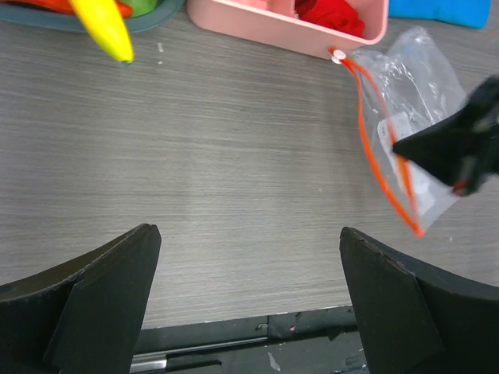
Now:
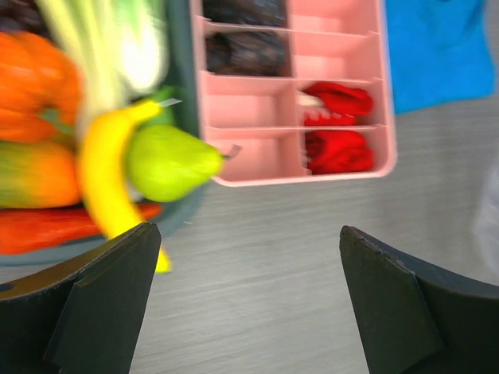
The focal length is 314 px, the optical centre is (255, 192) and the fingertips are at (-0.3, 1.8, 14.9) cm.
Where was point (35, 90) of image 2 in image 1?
out of view
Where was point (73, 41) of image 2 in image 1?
out of view
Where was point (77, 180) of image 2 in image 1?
out of view
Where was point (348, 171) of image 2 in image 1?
[336, 30]
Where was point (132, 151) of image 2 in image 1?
out of view
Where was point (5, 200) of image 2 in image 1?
out of view
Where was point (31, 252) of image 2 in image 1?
out of view
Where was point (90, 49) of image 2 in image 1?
out of view
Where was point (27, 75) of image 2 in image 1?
out of view
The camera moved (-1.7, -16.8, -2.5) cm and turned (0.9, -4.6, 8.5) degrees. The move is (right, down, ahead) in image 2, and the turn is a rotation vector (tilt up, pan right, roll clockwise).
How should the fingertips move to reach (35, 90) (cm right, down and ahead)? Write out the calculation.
Same point in image 1: out of view, so can't triangulate
Estimated depth ~ 21.1 cm
Right of the camera ~ -15.0 cm
Down from the camera ~ -7.0 cm
From the fingertips = (right, down, depth) - fingertips = (-15.0, -7.0, 21.1) - (-0.3, 1.8, 14.9) = (-14.7, -8.8, 6.2) cm
Would the fingertips close on that exact spot? no
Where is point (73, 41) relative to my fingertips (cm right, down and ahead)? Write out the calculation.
Same point in image 1: out of view, so can't triangulate
Estimated depth ~ 25.6 cm
Right of the camera ~ -15.1 cm
Down from the camera ~ -12.5 cm
From the fingertips = (right, down, depth) - fingertips = (-15.1, -12.5, 25.6) - (-0.3, 1.8, 14.9) = (-14.8, -14.3, 10.7) cm
Would the fingertips close on that exact spot? no
